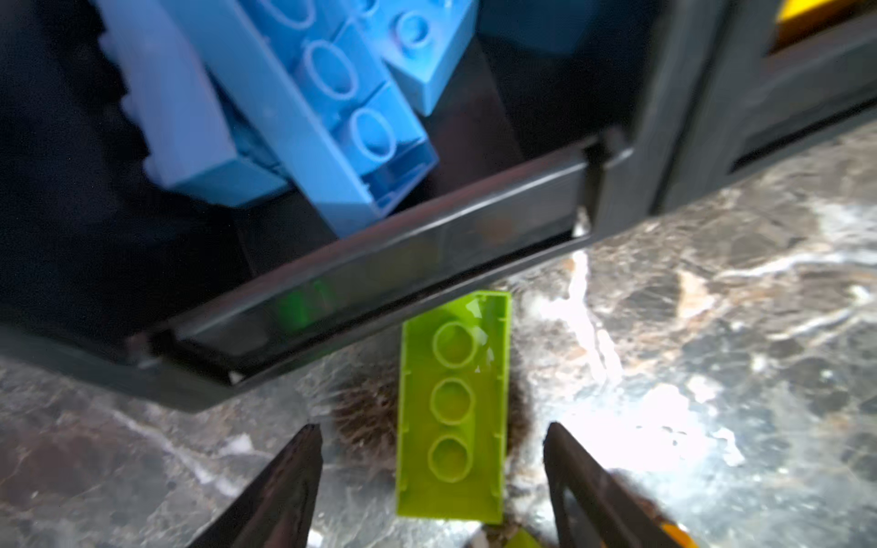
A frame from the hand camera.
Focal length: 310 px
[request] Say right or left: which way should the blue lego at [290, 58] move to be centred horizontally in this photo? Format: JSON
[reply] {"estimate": "right"}
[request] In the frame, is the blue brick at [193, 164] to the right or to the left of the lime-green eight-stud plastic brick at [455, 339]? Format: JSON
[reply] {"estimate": "left"}
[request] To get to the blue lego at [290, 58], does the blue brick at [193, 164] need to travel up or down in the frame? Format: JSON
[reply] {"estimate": "up"}
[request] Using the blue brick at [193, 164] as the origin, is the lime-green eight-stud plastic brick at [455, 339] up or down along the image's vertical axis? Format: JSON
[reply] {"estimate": "down"}
